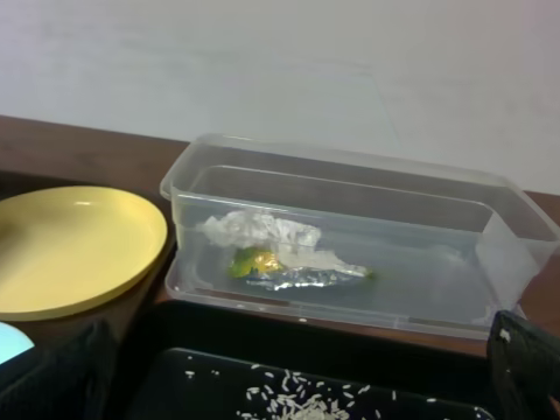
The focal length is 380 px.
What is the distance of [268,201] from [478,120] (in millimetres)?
363

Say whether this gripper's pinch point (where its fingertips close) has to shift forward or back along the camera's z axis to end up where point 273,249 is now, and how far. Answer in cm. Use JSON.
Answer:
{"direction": "forward", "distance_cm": 22.1}

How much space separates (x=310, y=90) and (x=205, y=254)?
13.02 inches

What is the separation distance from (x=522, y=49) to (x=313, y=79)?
0.287 m

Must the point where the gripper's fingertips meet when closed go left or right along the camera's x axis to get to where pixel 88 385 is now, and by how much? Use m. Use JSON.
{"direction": "left", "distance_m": 0.047}

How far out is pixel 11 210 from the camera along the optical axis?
1.263 ft

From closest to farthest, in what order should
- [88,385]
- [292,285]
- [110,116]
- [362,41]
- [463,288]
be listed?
1. [88,385]
2. [292,285]
3. [463,288]
4. [362,41]
5. [110,116]

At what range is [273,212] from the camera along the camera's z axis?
11.50 inches

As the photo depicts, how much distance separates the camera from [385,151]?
591 millimetres

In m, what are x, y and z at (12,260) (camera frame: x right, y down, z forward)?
(-0.236, 0.045, 0.340)

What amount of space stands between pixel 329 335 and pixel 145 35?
49.6cm

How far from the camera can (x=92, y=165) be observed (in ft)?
1.715

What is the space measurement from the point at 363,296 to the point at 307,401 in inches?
4.52

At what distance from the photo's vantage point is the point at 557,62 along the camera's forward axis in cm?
50.1

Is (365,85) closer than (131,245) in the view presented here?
No

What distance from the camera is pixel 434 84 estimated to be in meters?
0.534

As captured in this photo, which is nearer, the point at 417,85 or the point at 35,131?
the point at 417,85

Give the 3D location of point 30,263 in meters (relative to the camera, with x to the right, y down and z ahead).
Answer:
(-0.221, 0.047, 0.342)

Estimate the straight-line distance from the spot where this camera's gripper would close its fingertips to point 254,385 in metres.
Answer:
0.190

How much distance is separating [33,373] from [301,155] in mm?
339

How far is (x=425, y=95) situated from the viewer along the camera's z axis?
542 millimetres

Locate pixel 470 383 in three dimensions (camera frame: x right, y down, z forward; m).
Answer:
(0.132, 0.120, 0.256)

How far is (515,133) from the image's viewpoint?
554 mm

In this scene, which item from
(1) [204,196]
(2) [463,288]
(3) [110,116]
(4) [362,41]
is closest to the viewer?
(1) [204,196]

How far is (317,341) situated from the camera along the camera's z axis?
26.8cm

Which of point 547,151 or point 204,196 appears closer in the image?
point 204,196

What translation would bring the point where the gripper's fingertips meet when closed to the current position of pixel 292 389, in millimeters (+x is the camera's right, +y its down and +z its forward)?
(5, 90, 168)
